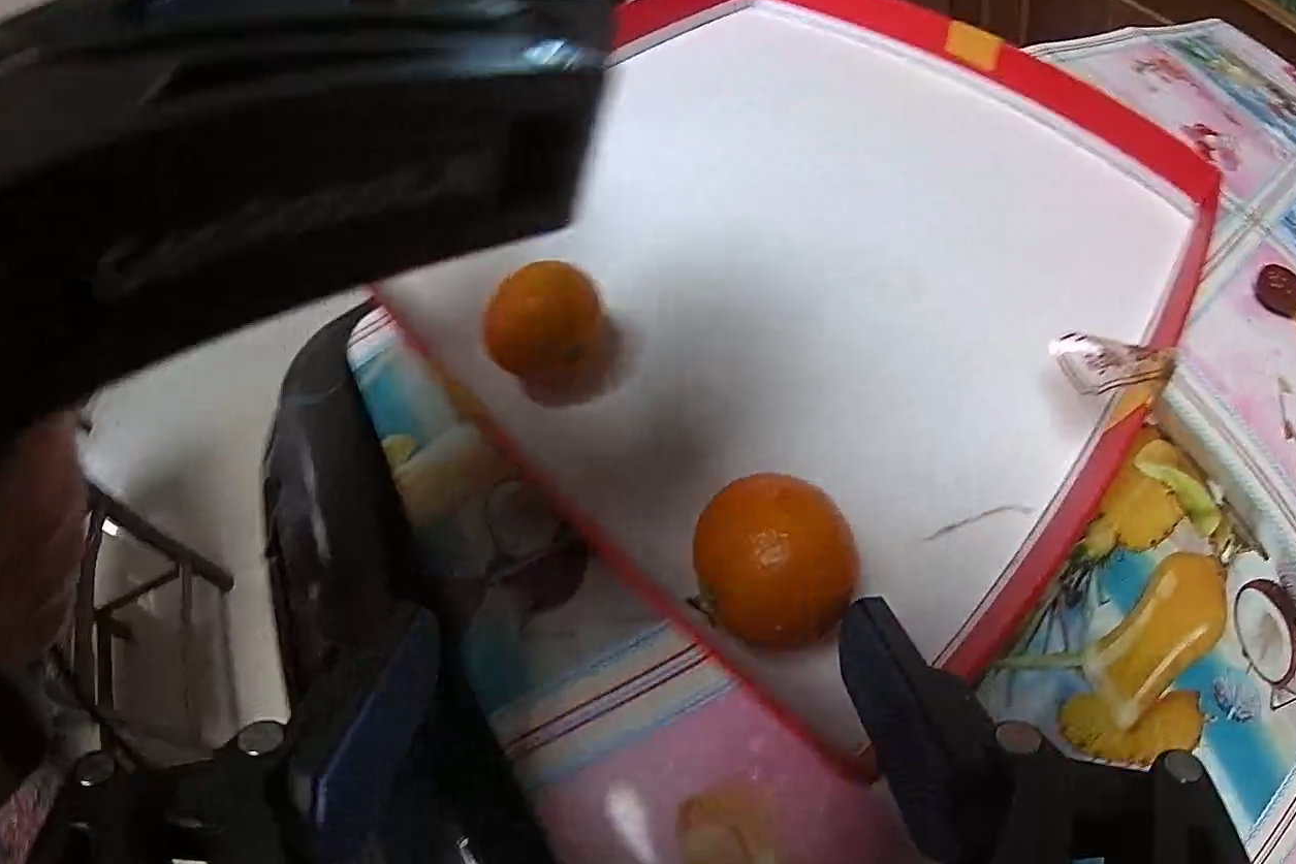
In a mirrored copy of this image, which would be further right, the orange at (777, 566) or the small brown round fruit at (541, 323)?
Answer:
the small brown round fruit
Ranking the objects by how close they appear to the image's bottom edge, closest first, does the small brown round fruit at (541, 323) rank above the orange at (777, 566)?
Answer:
no
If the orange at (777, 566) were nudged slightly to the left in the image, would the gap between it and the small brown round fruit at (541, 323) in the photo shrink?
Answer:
yes
